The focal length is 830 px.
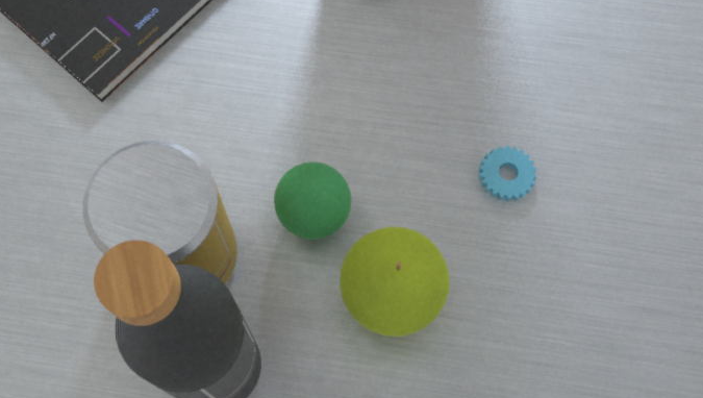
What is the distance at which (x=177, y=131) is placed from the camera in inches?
22.82

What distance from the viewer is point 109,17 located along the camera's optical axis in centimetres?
59.4

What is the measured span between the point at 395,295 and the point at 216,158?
17.2 centimetres

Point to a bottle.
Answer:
[178,326]

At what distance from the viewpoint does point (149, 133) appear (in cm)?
57.9

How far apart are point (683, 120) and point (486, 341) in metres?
0.213

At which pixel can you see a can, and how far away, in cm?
(160, 206), 44.5 cm

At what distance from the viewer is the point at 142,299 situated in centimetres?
30.6

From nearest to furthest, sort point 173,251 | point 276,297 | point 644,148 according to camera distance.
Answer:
point 173,251 < point 276,297 < point 644,148

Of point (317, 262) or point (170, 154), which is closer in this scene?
point (170, 154)

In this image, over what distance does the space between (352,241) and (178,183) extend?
0.483 ft

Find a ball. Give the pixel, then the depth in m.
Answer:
(312, 200), 0.513 m

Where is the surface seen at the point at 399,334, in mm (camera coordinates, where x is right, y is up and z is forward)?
(29, -83, 503)

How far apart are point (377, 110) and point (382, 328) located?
16.7 cm

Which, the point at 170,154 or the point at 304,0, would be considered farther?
the point at 304,0

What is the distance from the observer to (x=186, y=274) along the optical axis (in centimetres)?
37.5

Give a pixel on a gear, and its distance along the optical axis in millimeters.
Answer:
(502, 184), 564 millimeters

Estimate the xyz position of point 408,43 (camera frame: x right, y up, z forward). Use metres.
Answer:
(0.041, 0.113, 0.607)

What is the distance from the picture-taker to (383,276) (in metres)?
0.485

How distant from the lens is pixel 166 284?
0.308 metres

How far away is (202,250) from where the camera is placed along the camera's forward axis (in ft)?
1.490
